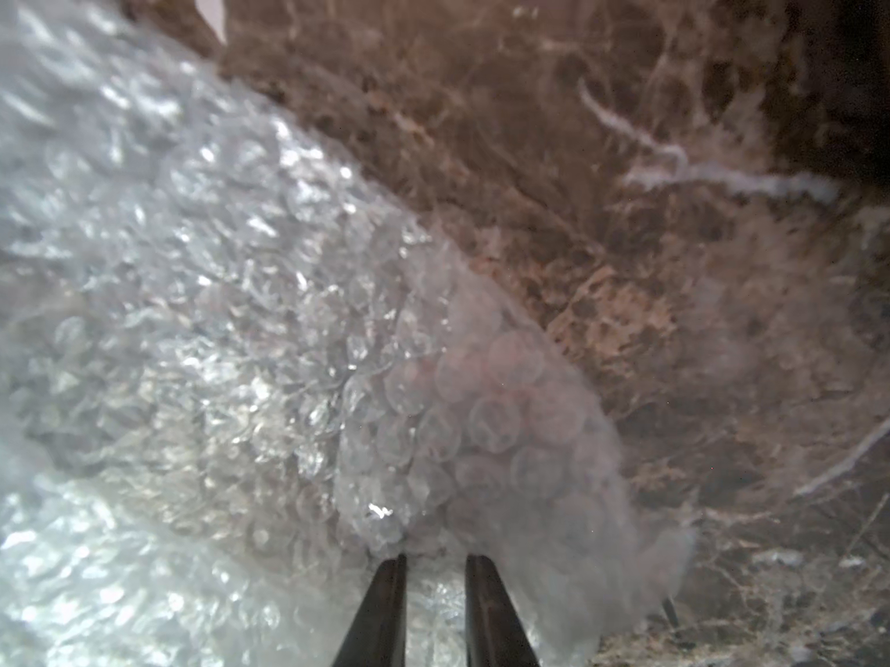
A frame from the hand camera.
gripper-frame up/down to the bubble wrap seen at column 216, row 390 (metres): 0.04 up
the bubble wrap seen at column 216, row 390 side-to-side offset (metres): 0.05 to the left
the bubble wrap seen at column 216, row 390 distance along gripper axis (metres): 0.01
